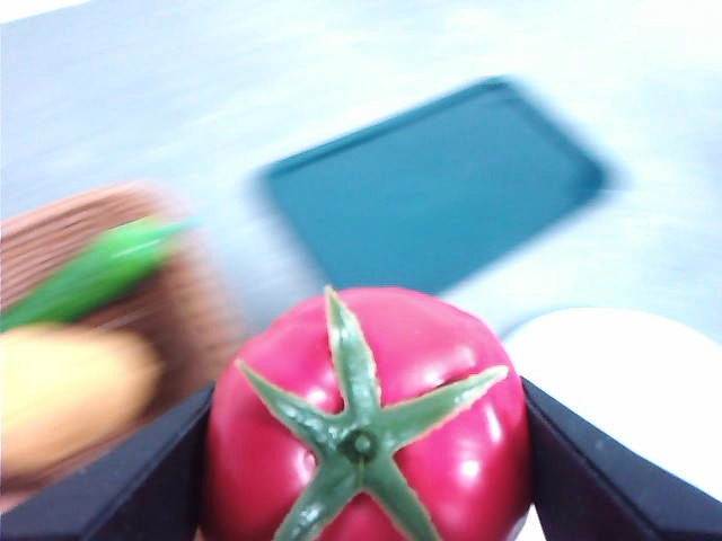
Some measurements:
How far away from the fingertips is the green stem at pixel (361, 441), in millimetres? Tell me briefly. Straight-line range from the fingertips to the green stem at pixel (361, 441): 23 mm.
